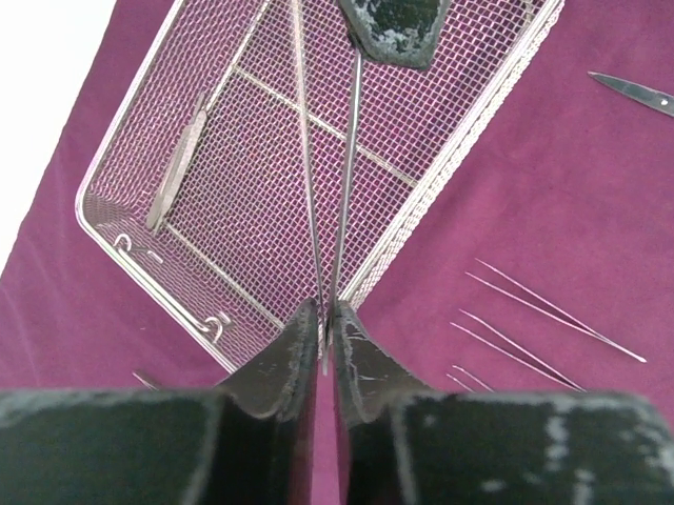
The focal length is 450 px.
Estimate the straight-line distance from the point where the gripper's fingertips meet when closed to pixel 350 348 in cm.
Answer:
5.0

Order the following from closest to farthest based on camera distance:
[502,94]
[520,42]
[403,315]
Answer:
[520,42], [502,94], [403,315]

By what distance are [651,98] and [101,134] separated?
1.567ft

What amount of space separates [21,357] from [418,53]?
57.6cm

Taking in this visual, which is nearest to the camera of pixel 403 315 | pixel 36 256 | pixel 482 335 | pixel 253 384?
pixel 253 384

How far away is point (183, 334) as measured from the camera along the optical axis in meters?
0.416

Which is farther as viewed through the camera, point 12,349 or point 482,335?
point 12,349

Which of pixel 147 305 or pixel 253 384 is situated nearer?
pixel 253 384

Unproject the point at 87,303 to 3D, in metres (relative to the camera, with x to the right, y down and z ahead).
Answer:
(-0.259, 0.053, 0.463)

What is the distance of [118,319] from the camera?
1.467 feet

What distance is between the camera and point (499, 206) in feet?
1.036

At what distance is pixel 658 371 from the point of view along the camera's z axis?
0.278 metres

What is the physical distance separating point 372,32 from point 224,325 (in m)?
0.288

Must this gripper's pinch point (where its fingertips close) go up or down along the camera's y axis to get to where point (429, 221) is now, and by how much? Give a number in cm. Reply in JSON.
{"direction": "up", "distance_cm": 4.1}

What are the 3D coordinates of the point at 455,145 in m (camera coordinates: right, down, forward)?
(0.068, -0.061, 0.260)

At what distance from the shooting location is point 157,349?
42.8cm

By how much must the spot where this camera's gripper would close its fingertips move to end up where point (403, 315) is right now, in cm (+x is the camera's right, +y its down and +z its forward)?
(5.4, 2.8, 19.0)

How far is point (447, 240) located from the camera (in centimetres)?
32.9

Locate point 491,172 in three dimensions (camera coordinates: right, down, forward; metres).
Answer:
(0.108, -0.056, 0.319)

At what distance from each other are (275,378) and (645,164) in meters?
0.298

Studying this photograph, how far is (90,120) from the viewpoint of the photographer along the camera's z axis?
471 mm

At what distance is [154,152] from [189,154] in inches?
1.26

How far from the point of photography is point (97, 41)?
475 millimetres

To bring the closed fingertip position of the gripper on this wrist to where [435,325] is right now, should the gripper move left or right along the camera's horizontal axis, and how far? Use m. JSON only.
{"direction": "right", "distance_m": 0.075}

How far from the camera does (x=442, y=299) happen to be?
1.076 ft

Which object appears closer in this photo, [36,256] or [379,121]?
[379,121]
